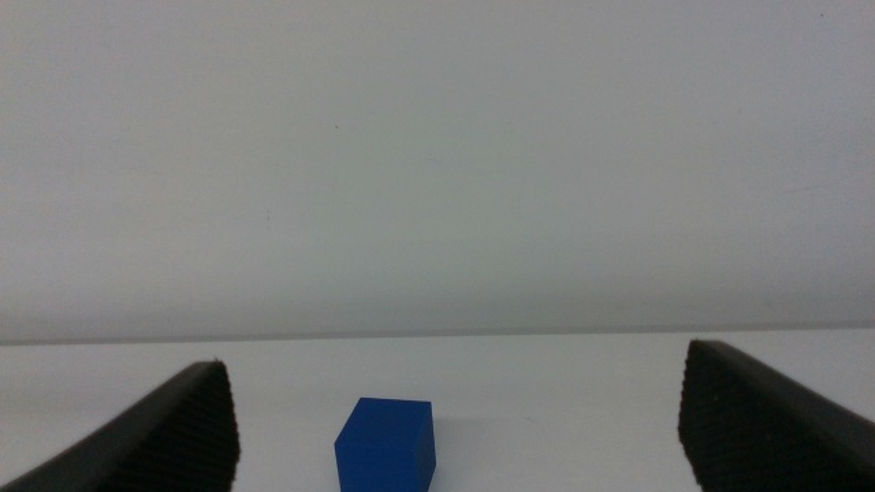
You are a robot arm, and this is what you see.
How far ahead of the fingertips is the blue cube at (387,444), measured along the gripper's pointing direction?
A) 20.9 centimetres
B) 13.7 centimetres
A
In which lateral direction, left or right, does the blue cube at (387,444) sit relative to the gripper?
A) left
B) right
A
